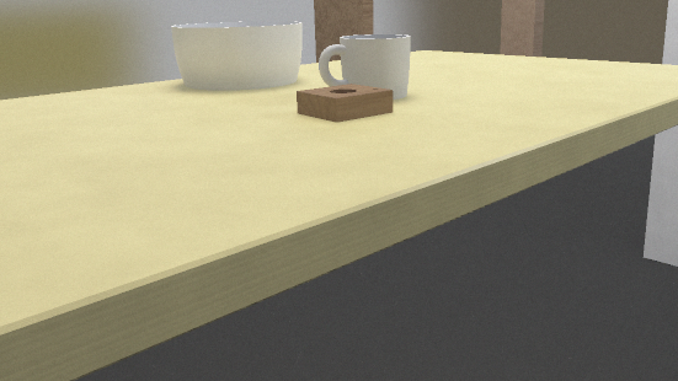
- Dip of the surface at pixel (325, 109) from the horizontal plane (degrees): 90 deg
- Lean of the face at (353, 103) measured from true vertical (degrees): 0 deg
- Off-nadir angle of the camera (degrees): 73 deg
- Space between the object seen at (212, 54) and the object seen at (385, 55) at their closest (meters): 0.096 metres
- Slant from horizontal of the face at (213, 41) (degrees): 88 deg
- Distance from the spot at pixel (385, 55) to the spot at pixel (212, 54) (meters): 0.211 metres
